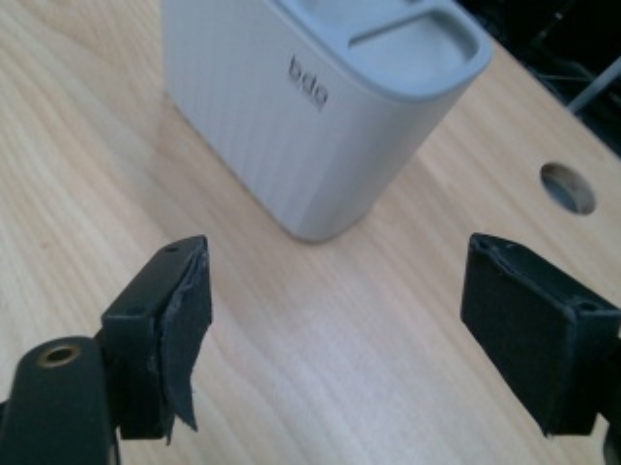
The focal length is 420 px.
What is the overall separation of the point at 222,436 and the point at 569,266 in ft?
0.809

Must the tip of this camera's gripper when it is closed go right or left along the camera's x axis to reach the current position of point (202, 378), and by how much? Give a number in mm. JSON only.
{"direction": "left", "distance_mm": 54}

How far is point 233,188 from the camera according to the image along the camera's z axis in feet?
0.781

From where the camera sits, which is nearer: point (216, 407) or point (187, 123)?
point (216, 407)

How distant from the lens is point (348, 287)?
0.748ft

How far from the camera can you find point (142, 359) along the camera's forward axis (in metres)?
0.065

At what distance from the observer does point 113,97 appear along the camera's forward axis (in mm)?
245

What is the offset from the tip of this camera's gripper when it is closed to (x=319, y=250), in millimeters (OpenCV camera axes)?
(-2, 4, 122)

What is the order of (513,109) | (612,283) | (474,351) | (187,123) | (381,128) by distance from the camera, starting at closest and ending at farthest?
(381,128) → (474,351) → (187,123) → (612,283) → (513,109)

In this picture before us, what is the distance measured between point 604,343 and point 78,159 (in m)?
0.234

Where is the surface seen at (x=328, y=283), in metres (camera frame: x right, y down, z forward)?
(0.010, 0.027, 0.225)

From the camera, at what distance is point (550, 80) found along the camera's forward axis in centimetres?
167.1

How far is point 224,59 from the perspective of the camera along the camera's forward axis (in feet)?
0.614

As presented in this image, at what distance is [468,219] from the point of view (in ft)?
0.918

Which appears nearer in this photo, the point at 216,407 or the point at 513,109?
the point at 216,407

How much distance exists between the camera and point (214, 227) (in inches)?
8.74

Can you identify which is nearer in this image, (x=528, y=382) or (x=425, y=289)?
(x=528, y=382)

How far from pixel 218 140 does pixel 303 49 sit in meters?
0.097

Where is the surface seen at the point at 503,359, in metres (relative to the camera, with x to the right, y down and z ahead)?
(0.039, 0.025, 0.085)

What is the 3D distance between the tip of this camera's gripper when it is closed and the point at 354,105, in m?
0.063

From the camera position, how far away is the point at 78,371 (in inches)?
2.35

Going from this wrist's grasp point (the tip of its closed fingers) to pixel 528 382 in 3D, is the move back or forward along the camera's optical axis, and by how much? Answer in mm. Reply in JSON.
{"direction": "back", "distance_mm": 35}

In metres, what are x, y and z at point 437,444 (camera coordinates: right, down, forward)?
(0.060, 0.100, 0.199)

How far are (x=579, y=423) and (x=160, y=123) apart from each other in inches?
9.47

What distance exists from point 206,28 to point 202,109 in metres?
0.050

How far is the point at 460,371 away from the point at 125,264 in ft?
0.585

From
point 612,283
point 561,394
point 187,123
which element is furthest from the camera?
point 612,283
